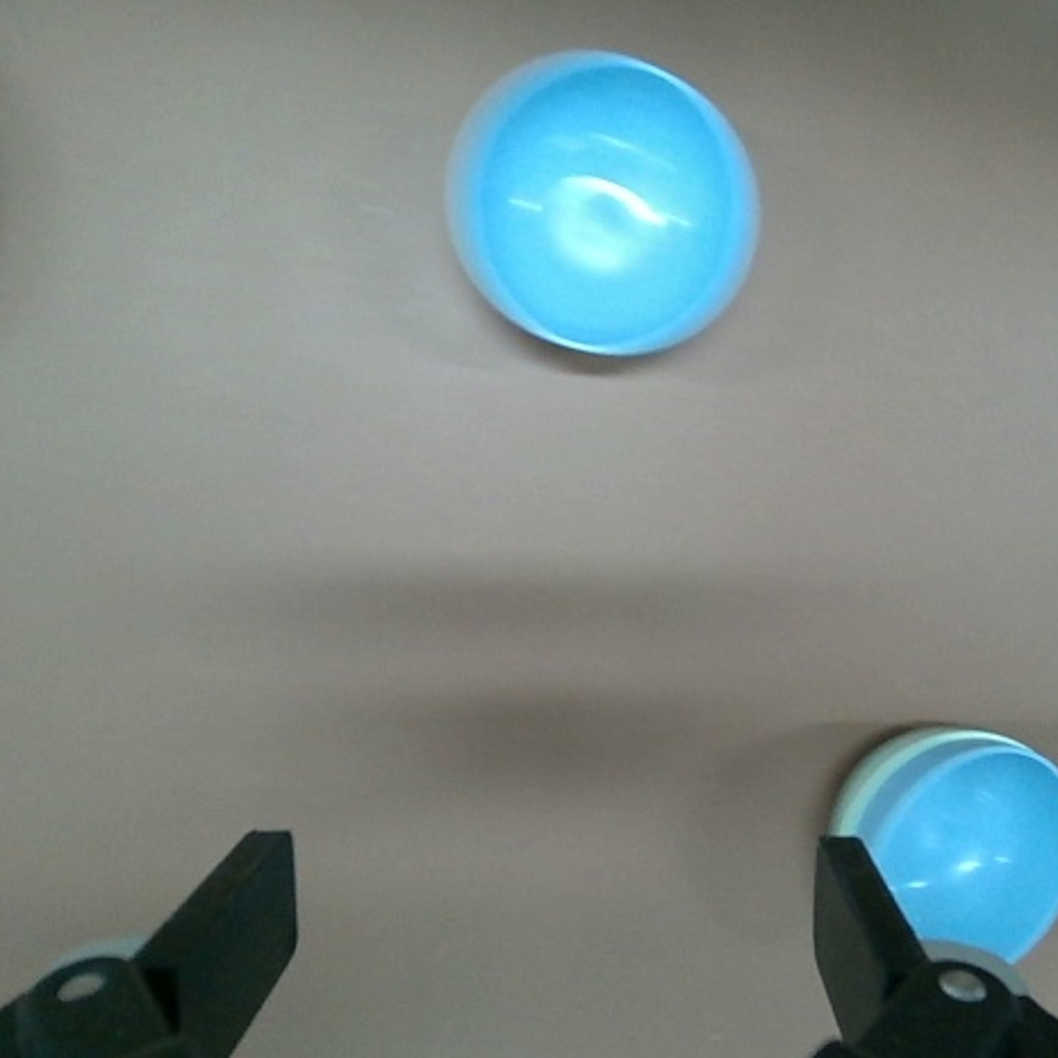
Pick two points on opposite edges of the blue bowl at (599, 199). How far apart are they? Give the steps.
Real size ≈ 13.6 cm
Edges: (602, 53), (602, 353)
Size in the image = 353 - 53 = 300 px
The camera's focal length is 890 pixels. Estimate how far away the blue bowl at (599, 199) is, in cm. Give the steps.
Depth = focal length · real size / size in the image = 890 · 13.6 / 300 = 40.3 cm
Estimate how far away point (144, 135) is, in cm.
41.6
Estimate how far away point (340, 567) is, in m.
0.452
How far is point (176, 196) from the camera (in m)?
0.421
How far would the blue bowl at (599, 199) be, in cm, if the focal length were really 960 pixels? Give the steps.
Depth = focal length · real size / size in the image = 960 · 13.6 / 300 = 43.5 cm
